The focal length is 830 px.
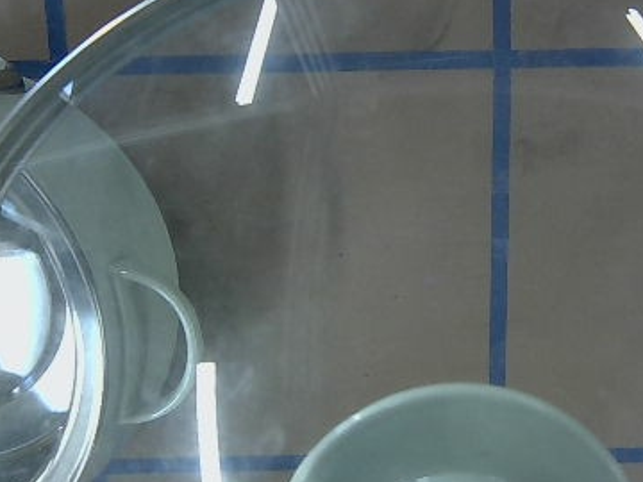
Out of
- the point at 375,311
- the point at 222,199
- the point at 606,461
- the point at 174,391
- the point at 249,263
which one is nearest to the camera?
the point at 606,461

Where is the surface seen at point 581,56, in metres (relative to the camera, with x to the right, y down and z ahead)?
(0.141, -0.101, 0.439)

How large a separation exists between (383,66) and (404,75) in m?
0.013

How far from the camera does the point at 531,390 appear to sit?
1.586 ft

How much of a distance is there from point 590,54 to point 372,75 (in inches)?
4.69

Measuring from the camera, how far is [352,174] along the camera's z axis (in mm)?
466

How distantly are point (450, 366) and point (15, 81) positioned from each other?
278mm

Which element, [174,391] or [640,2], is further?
[174,391]

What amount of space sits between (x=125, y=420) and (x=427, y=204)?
0.655 ft

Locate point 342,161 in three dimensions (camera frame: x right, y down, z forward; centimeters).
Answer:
(1.2, -4.4, 46.4)

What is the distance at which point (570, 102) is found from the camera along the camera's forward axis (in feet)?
1.466

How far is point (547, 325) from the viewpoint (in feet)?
1.560

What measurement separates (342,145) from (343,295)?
8.8cm

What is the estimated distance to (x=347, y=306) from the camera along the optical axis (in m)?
0.483

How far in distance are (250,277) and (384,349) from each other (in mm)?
94

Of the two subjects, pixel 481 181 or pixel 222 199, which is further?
pixel 481 181

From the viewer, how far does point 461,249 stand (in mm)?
471

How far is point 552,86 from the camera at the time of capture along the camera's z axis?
17.54 inches

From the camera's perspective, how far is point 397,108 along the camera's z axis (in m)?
0.456

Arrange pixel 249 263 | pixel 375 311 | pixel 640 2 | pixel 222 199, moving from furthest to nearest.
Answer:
1. pixel 375 311
2. pixel 249 263
3. pixel 222 199
4. pixel 640 2

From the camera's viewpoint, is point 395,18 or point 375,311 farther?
point 375,311

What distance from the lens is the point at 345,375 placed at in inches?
19.01

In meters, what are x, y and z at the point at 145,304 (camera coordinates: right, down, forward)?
(-0.074, 0.027, 0.360)
